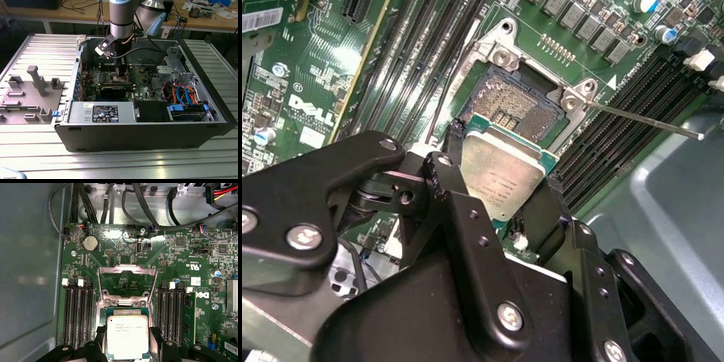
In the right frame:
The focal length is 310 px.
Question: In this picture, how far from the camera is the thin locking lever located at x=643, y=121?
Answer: 13.4 cm

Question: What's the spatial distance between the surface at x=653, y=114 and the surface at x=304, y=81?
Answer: 20.1 cm

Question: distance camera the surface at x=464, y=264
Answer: 7.2 cm

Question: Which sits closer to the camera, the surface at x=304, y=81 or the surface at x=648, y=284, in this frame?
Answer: the surface at x=648, y=284

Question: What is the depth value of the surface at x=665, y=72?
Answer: 16.6 cm

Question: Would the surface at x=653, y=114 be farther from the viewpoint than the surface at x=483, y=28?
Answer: yes

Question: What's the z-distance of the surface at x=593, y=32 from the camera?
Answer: 15.6 cm

